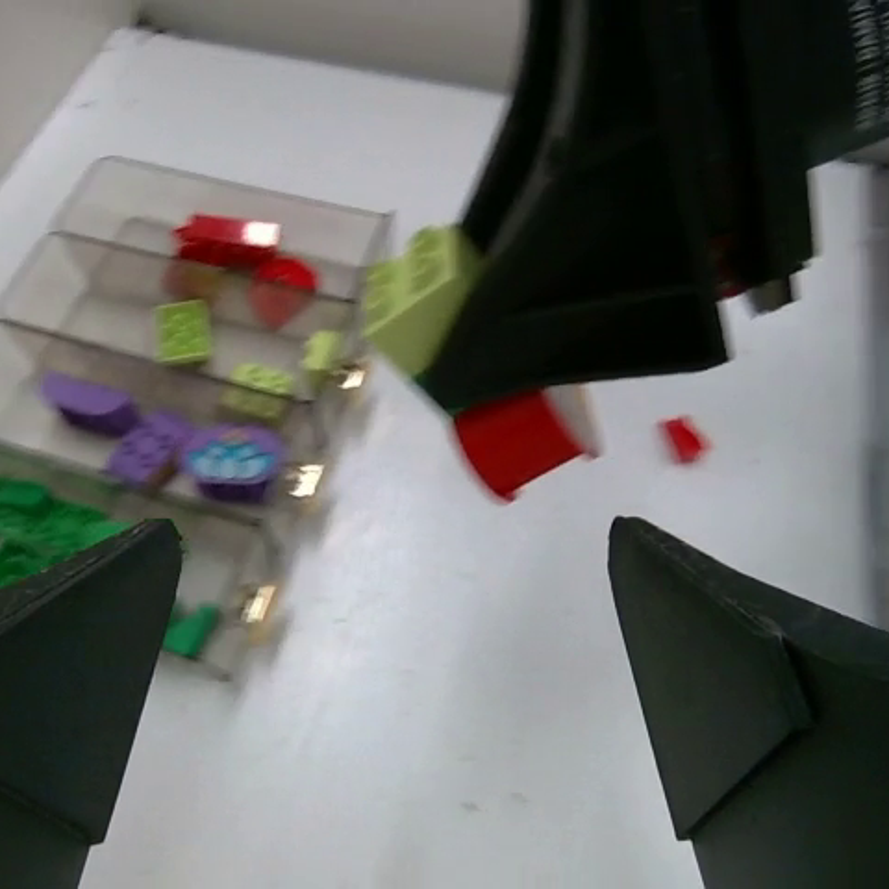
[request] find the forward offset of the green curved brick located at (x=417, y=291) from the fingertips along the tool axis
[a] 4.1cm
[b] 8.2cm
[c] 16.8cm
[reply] [b] 8.2cm
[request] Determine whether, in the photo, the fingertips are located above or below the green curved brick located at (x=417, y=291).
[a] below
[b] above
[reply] [a] below
